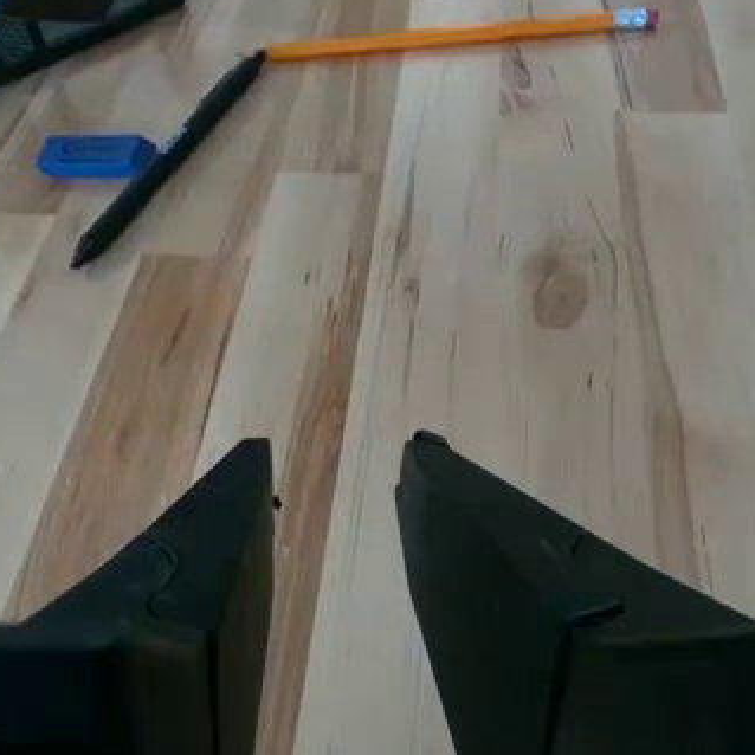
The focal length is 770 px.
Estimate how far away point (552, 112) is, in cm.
31.0
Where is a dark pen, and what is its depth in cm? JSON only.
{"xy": [228, 91], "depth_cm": 33.8}
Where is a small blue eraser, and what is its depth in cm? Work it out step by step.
Position in the image: (79, 157)
Endpoints: (39, 157), (155, 157)
Size in pixels = 155 − 39 = 116 px
True size ≈ 5.0 cm
Distance = focal length × true size ÷ size in pixels = 770 × 5.0 ÷ 116 = 33.2 cm
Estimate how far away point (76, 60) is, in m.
0.382
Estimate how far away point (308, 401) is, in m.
0.241
